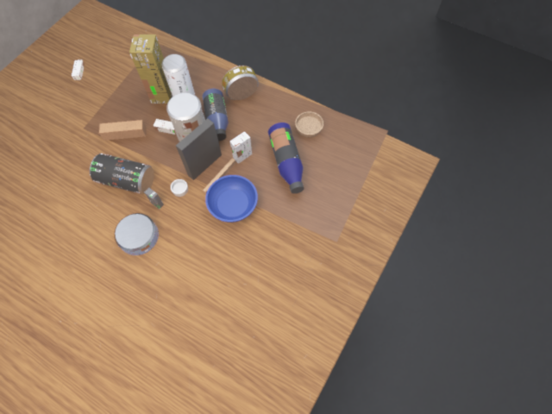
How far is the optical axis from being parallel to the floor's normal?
25°

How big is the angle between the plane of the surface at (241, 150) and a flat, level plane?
90°

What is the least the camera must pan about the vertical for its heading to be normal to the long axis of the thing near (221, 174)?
53°

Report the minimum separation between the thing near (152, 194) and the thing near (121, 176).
17 millimeters

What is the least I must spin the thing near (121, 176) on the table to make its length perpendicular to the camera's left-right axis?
72°

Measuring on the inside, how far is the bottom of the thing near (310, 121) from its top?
13 millimeters

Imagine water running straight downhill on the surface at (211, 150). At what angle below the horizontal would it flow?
90°

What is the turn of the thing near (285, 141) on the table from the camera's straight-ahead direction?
12°

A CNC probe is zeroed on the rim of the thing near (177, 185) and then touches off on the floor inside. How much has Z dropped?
12 millimeters

